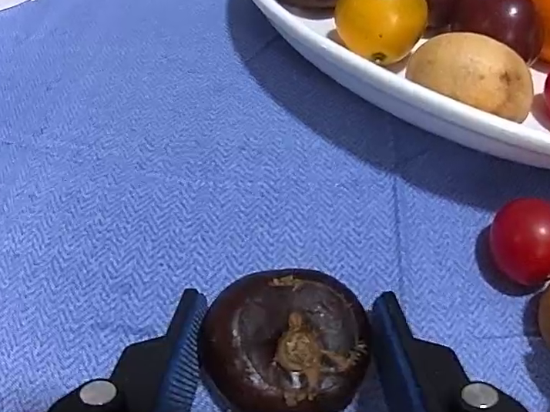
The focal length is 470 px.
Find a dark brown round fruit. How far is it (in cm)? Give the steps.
Position in the image: (284, 336)
Endpoints: (199, 358), (369, 343)
Apparent span = √((369 - 199)² + (358 - 343)²) = 171 px
True span ≈ 3.8 cm
Distance = focal length × true span / apparent span = 470 × 3.8 / 171 = 10.4 cm
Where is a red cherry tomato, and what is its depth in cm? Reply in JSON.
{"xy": [532, 232], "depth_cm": 12.4}
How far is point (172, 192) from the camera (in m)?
0.151
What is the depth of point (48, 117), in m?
0.170
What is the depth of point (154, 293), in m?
0.128
